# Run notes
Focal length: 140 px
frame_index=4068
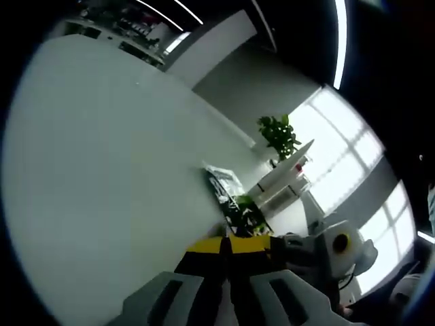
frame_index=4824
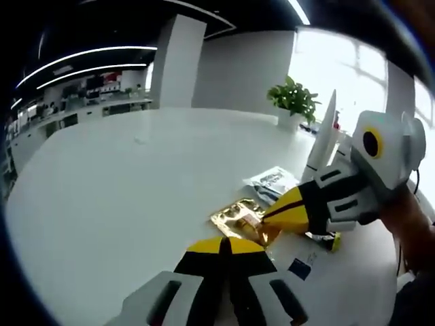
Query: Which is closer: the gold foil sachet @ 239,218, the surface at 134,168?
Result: gold foil sachet @ 239,218
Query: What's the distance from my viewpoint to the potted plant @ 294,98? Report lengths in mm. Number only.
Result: 750
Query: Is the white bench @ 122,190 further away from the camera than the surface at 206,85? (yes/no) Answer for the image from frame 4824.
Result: No
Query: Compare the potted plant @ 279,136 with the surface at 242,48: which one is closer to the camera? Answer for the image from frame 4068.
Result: potted plant @ 279,136
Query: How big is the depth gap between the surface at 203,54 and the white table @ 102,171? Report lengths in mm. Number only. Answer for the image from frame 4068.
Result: 1935
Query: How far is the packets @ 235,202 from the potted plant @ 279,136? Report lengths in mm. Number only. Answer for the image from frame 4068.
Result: 827
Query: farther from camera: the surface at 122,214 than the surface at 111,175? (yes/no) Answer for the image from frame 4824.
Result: No
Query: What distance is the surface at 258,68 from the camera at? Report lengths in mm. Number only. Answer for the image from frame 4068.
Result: 2531
